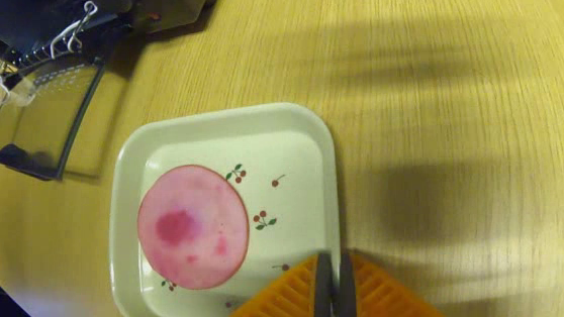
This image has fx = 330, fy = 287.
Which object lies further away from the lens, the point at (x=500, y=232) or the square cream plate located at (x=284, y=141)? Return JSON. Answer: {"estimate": "square cream plate located at (x=284, y=141)"}
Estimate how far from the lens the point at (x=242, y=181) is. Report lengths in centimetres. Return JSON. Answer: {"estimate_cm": 19.0}
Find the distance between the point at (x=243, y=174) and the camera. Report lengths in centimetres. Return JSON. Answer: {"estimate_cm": 19.1}
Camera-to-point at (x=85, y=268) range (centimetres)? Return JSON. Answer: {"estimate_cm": 23.4}
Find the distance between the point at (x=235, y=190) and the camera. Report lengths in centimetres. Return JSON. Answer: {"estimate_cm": 19.0}
